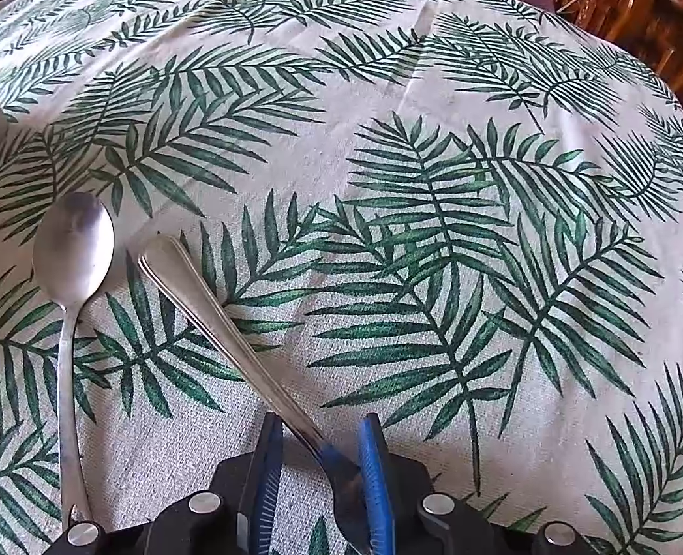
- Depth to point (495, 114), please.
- That's 8.7 inches.
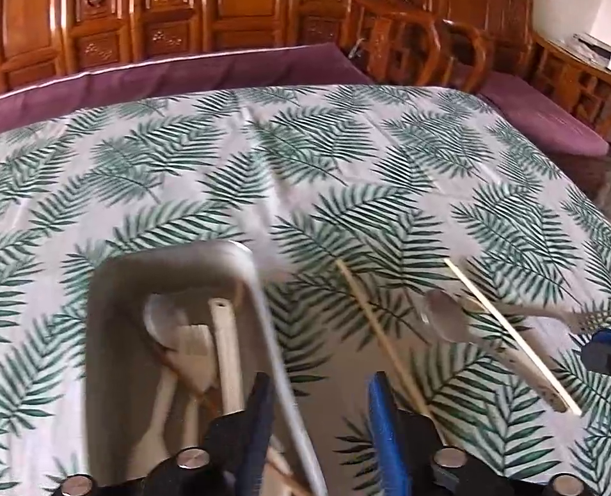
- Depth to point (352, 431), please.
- That's 9.6 inches.
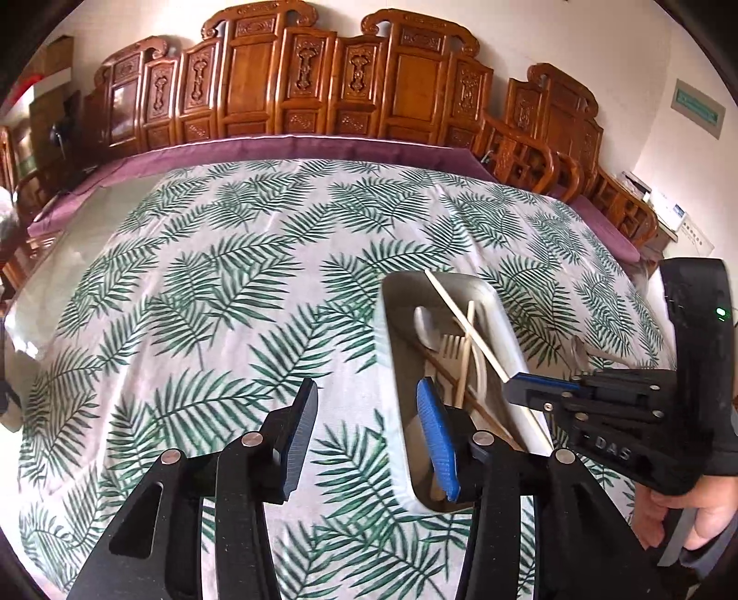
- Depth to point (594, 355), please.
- That's 11.9 inches.
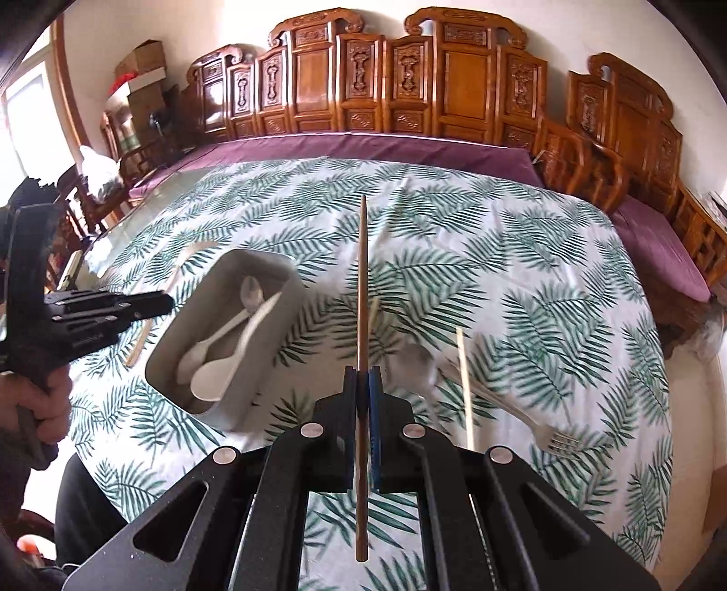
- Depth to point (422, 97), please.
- That's 36.0 inches.
